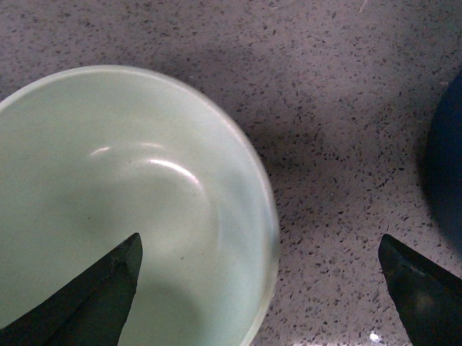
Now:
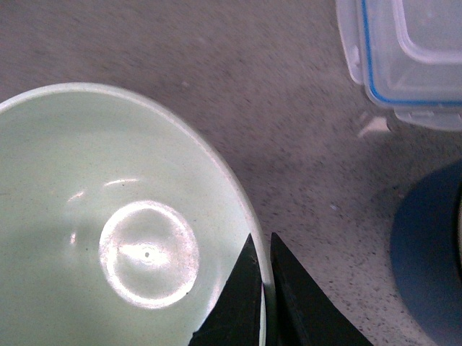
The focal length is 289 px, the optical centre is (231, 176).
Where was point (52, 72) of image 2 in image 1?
out of view
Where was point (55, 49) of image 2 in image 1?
out of view
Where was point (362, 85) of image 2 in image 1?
out of view
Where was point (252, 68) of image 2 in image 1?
out of view
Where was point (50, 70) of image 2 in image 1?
out of view
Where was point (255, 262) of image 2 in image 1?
on the gripper
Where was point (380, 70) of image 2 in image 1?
out of view
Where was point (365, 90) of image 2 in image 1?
out of view
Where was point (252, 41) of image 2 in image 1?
out of view
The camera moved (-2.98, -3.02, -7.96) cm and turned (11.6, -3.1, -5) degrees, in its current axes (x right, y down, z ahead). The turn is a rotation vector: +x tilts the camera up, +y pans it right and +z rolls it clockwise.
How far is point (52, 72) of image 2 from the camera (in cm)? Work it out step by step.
In image 1: out of view, so can't triangulate
Depth ≈ 30.1 cm
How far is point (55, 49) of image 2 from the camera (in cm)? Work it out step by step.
In image 1: out of view, so can't triangulate
Depth ≈ 30.9 cm
